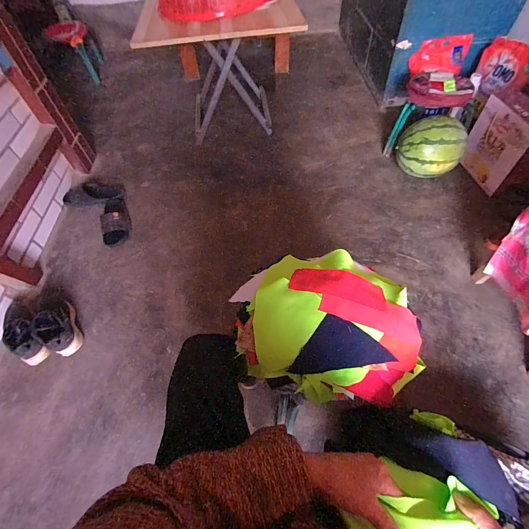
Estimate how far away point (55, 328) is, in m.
0.98
